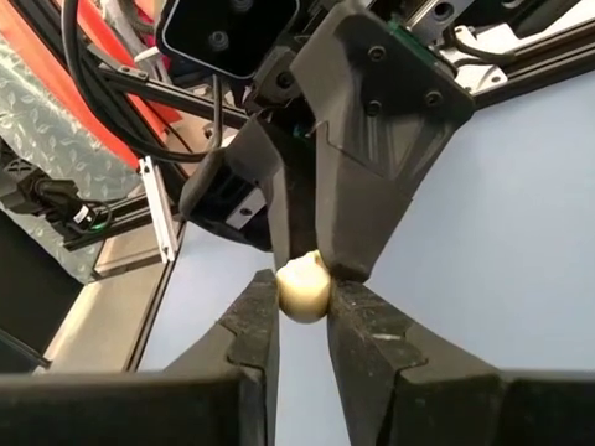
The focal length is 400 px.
The scene depth at the spot at x=113, y=295 is one hundred inches.
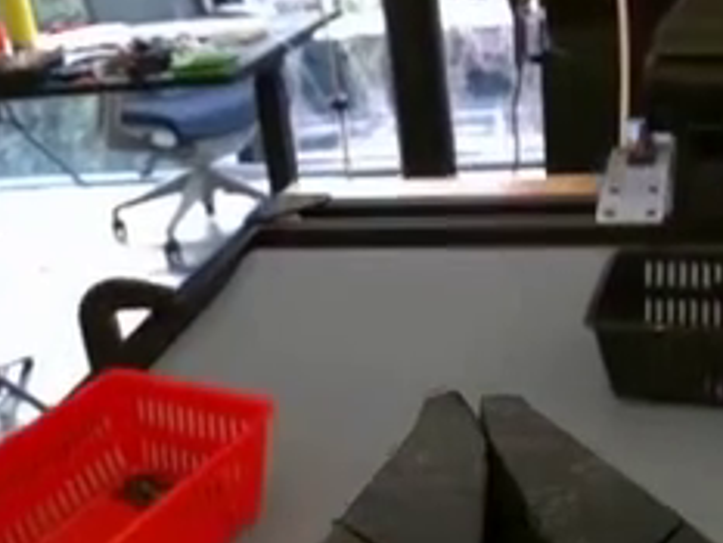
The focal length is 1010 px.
The scene depth at the spot at x=367, y=32 is one hundred thirty-three inches.
